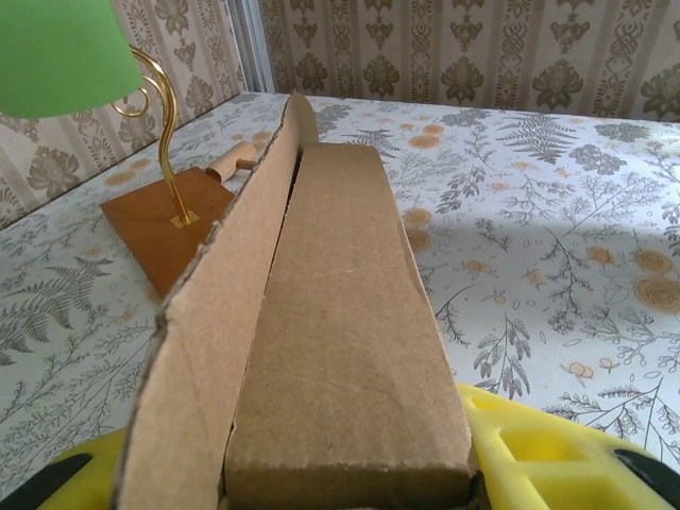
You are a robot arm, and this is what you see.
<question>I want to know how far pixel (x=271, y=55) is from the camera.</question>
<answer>About 78.9 cm</answer>
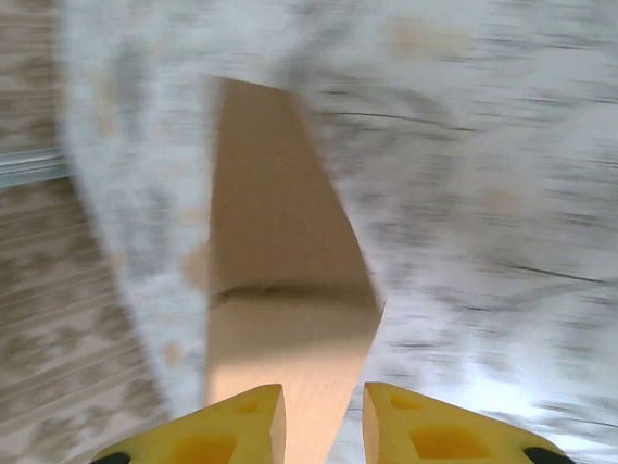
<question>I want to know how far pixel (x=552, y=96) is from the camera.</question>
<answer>About 12.0 cm</answer>
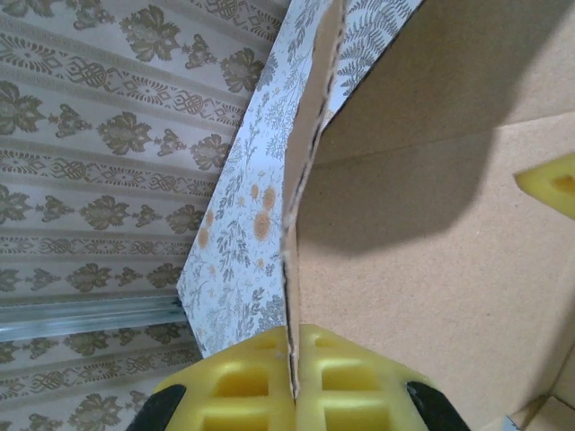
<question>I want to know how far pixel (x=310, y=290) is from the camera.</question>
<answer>About 9.8 cm</answer>
